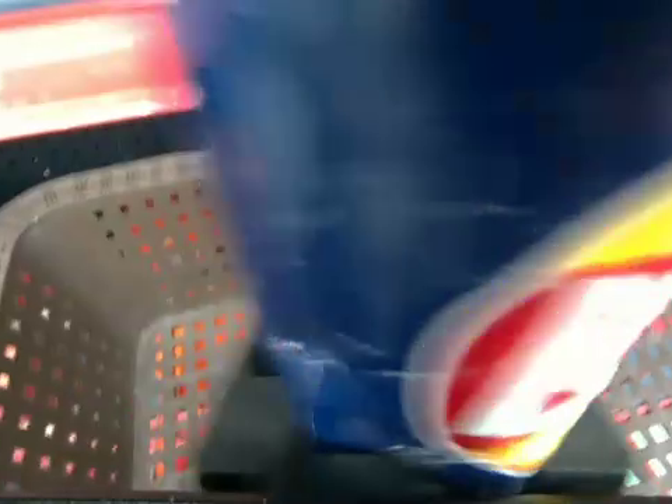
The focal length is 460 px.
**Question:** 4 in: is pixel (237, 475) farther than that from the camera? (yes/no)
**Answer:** No.

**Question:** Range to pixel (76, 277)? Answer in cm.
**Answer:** Looks like 21.2 cm.

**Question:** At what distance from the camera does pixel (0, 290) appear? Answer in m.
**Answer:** Somewhere near 0.174 m.

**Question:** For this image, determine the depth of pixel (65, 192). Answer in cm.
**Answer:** It's 20.1 cm away.

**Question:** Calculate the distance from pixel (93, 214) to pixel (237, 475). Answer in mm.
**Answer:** Estimated: 172 mm.

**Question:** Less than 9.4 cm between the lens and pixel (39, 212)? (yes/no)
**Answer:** No.

